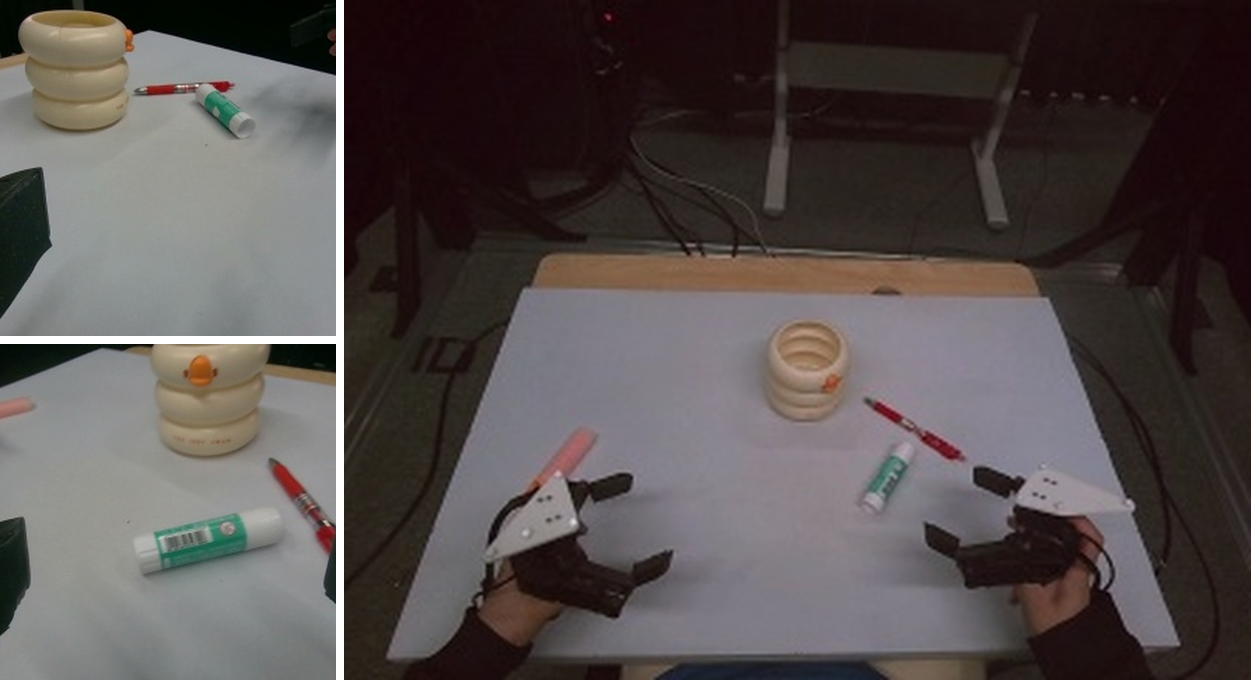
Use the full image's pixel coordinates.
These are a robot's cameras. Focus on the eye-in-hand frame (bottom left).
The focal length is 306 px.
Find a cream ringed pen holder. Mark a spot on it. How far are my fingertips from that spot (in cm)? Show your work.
Where the fingertips would meet: pixel (169, 529), depth ~ 11.2 cm
Cream ringed pen holder: pixel (209, 397), depth ~ 25.2 cm
Ahead = object depth - fingertip depth = 25.2 - 11.2 = 14.0 cm
Right of the fingertips ~ 4.4 cm
Down from the fingertips ~ -10.1 cm
Total distance = sqrt(ahead**2 + right**2 + down**2) = sqrt(14.0**2 + 4.4**2 + (-10.1)**2) = 17.8 cm
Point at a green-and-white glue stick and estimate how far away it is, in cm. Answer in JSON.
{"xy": [209, 539], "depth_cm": 19.0}
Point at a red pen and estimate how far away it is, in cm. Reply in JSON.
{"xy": [300, 498], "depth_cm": 22.7}
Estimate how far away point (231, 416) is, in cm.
26.3
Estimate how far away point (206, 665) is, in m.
0.16
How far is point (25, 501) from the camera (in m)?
0.28
